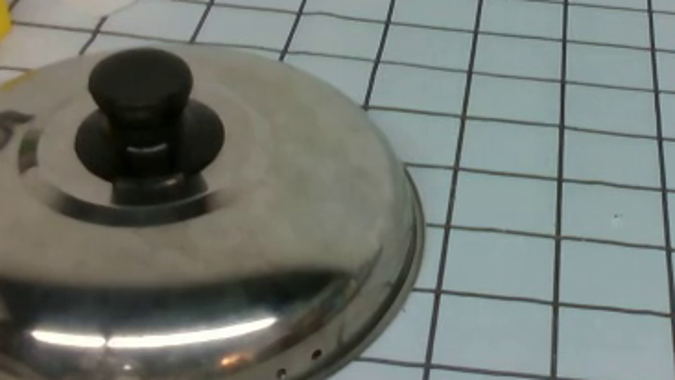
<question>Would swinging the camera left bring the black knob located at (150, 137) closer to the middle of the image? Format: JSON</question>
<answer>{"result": "yes"}</answer>
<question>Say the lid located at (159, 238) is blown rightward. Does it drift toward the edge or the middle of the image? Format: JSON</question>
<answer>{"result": "the middle"}</answer>
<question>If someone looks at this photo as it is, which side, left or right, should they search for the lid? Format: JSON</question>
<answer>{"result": "left"}</answer>
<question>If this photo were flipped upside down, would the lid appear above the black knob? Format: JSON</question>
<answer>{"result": "yes"}</answer>
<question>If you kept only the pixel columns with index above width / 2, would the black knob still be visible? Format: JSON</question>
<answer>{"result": "no"}</answer>
